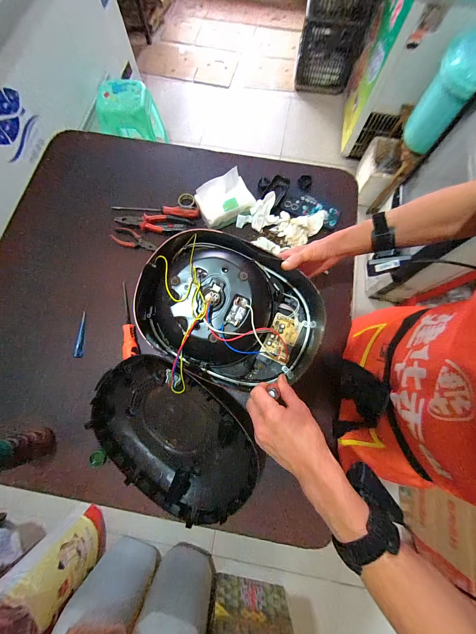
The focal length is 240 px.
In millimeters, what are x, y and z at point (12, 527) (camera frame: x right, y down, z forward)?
(-1097, 1027, 1144)

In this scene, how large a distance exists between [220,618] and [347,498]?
1.073 metres

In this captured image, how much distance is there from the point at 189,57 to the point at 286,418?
2.791 meters

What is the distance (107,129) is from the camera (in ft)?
4.350

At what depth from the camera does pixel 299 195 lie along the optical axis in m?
0.667

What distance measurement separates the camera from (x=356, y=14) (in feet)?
4.804

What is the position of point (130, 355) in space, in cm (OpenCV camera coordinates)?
(-24.6, 8.8, 53.5)

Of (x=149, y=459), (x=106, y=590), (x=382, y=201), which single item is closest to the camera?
(x=149, y=459)

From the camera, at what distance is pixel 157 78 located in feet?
5.844

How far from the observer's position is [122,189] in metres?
0.808

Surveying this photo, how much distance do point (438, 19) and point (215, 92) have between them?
142.4 cm

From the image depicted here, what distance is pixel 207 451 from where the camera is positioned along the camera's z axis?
1.575 feet

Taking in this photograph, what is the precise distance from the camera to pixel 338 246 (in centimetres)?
44.5

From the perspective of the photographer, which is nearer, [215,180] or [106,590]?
[215,180]

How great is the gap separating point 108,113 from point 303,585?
2.502m

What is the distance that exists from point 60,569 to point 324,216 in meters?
1.531

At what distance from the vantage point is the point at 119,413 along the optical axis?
19.70 inches

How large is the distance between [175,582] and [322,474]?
1152 mm

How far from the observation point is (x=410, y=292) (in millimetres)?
1222

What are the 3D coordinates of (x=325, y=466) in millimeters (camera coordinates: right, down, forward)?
(106, 181, 285)

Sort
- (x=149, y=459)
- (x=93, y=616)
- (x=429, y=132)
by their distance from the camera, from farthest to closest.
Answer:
(x=429, y=132) → (x=93, y=616) → (x=149, y=459)

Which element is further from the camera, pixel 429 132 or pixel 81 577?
pixel 429 132

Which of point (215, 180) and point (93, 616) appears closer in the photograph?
point (215, 180)
